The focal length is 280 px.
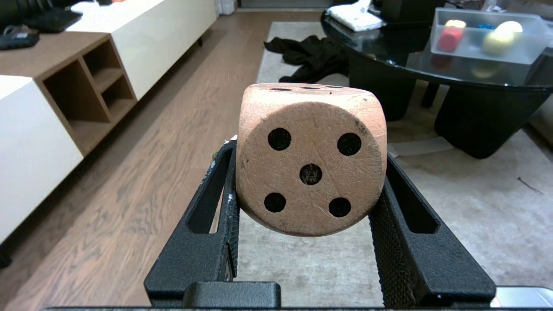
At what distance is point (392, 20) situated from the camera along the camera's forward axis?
91.7cm

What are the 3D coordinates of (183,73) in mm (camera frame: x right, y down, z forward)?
(-508, -507, 1642)

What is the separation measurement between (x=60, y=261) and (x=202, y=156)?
1.773 feet

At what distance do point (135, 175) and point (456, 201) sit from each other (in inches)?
43.70

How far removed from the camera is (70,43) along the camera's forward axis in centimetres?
92.3

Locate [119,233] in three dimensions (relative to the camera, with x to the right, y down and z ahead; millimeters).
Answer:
(-461, 220, 869)

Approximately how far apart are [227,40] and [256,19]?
1.666 ft

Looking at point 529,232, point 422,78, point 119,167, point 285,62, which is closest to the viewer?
point 422,78

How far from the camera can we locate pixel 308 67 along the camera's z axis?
151.9 centimetres

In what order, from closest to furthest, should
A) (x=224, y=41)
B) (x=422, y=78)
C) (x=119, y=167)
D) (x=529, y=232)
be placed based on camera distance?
(x=422, y=78), (x=529, y=232), (x=119, y=167), (x=224, y=41)

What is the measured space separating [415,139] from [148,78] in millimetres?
1186

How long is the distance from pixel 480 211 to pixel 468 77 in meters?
0.453

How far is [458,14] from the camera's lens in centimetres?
79.2

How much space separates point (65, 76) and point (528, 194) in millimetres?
1582

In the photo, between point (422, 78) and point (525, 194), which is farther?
point (525, 194)

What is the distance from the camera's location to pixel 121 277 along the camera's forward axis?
769mm

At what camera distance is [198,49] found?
1.913 metres

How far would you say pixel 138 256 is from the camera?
2.659ft

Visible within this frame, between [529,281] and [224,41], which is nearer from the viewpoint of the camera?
[529,281]

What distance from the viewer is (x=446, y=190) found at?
3.067ft

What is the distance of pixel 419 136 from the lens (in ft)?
3.745

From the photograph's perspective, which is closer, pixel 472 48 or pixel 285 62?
pixel 472 48

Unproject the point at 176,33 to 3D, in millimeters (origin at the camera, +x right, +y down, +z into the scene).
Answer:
(-500, -676, 1491)
